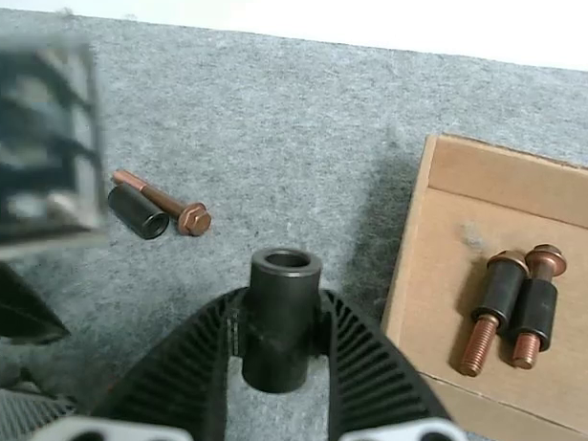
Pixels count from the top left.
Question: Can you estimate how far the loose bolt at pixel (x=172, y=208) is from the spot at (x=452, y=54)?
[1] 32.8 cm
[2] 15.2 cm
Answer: [1] 32.8 cm

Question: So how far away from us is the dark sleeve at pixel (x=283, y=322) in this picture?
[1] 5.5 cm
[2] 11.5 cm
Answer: [2] 11.5 cm

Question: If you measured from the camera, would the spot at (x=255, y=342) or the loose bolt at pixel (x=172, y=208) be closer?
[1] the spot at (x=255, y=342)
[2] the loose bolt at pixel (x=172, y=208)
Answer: [1] the spot at (x=255, y=342)

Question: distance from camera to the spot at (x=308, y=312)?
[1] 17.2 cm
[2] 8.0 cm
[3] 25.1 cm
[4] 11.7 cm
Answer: [4] 11.7 cm

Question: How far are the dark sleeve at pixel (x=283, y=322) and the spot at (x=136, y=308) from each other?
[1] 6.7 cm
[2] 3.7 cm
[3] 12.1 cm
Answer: [3] 12.1 cm

